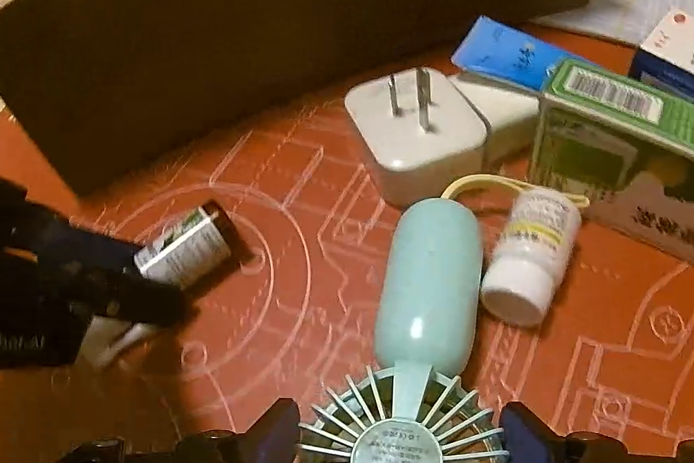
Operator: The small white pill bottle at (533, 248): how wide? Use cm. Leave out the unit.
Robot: 2.6
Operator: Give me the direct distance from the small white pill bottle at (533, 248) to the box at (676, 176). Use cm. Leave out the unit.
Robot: 6.1
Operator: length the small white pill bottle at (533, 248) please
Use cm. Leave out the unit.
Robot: 5.2
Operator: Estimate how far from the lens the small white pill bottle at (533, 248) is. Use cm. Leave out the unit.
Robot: 17.6
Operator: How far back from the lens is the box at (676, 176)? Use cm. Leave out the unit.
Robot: 16.7
